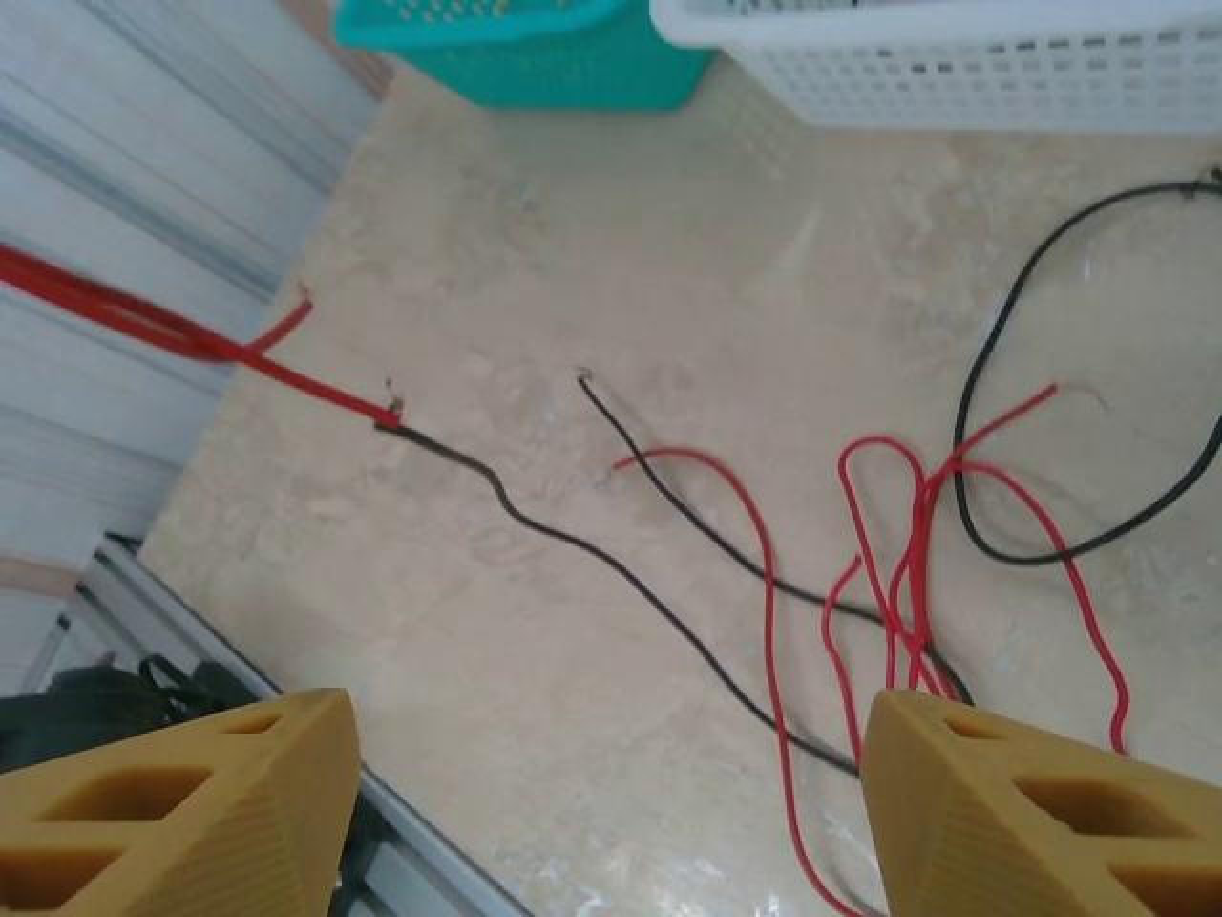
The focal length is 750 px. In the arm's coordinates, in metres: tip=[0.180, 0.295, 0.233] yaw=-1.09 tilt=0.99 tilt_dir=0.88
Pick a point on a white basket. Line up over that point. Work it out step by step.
White basket: pixel (999, 65)
Going straight down, the gripper lands at: (932, 767)
Gap right in the picture ≈ 0.073 m
Gap up in the picture ≈ 0.239 m
Picture right, in the arm's axes = (cos(yaw), sin(yaw)) = (cos(-1.09), sin(-1.09)) = (0.462, -0.887)
Picture up, in the arm's axes = (-sin(yaw), cos(yaw)) = (0.887, 0.462)
Move = gap right · picture right + gap up · picture up = 0.073 · (0.462, -0.887) + 0.239 · (0.887, 0.462) = (0.246, 0.046) m
Target = tip + move = (0.180, 0.295) + (0.246, 0.046) = (0.426, 0.341) m
Length of the move = √(0.246² + 0.046²) = 0.250 m
Already lined up (within 0.02 m)? 0.250 ≥ 0.02, so no
